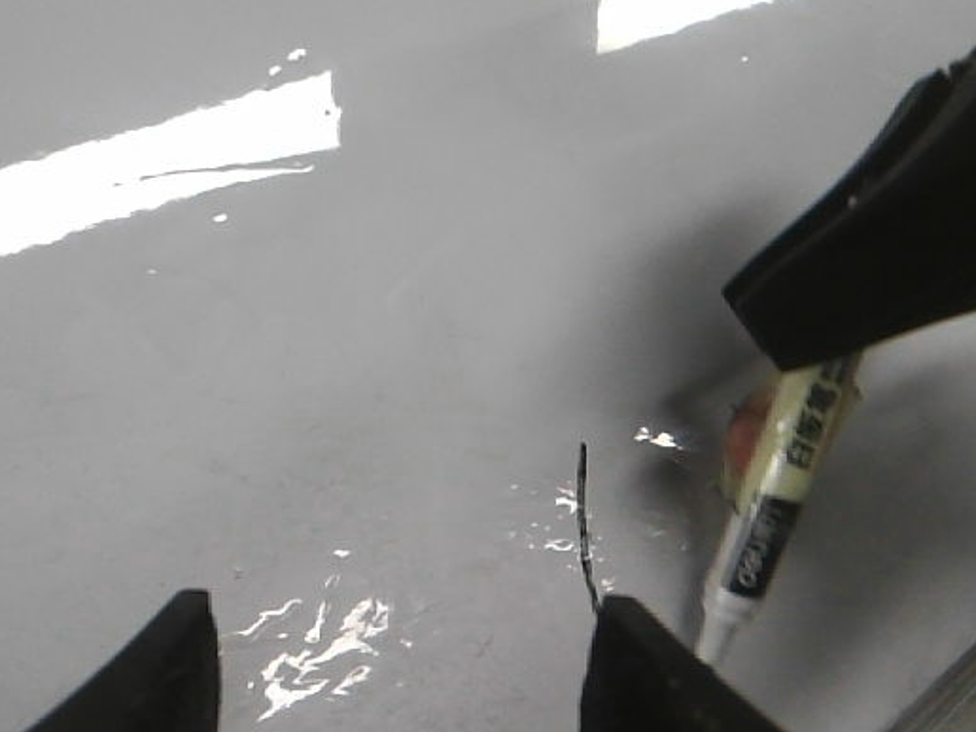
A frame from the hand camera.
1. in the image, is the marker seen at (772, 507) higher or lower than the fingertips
higher
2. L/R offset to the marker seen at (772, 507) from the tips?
right 0.089 meters
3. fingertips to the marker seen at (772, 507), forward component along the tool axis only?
0.099 meters
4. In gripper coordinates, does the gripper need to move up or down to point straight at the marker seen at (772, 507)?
down
